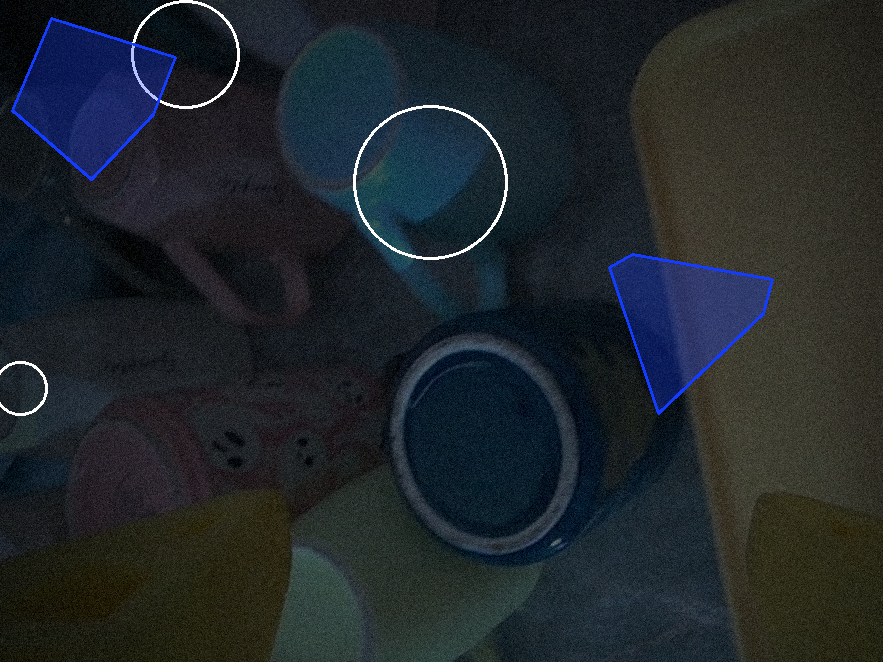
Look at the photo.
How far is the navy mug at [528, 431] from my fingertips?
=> Approx. 11.8 cm.
